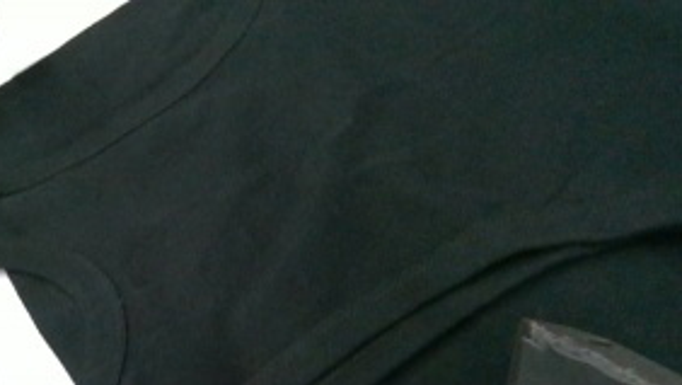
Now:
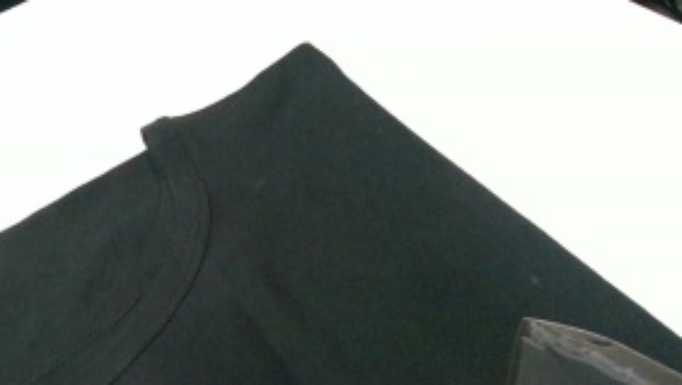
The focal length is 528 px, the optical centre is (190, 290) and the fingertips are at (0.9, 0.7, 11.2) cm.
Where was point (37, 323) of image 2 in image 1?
[138, 62]
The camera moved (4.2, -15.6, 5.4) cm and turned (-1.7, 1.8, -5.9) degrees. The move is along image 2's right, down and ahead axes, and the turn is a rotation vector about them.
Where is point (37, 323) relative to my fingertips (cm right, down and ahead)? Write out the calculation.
In image 1: (138, 62)
Lens distortion: small
Without the rotation = (138, 62) rotated by (1.7, -1.8, 5.9) degrees = (145, 37)
Parallax in y = 37 - 323 = -286 px
Pixels from centre = 37 - 290 = -253 px
Depth = (focal length * move down - pixels from centre * move ahead) / parallax = (528 * (-15.6) - (-253) * 5.4) / (-286) = (-8236.8 - (-1366.2)) / (-286) = -6870.6 / (-286) = 24.0 cm
Right of the camera = (x - centre x) * depth / focal length = (37 - 190) * 24.0 / 528 = -7.0 cm
Down from the camera = (y - centre y) * depth / focal length = (323 - 290) * 24.0 / 528 = 1.5 cm
From the fingertips = (right, down, depth) - fingertips = (-7.0, 1.5, 24.0) - (0.9, 0.7, 11.2) = (-7.9, 0.8, 12.8) cm
Between the fingers? no
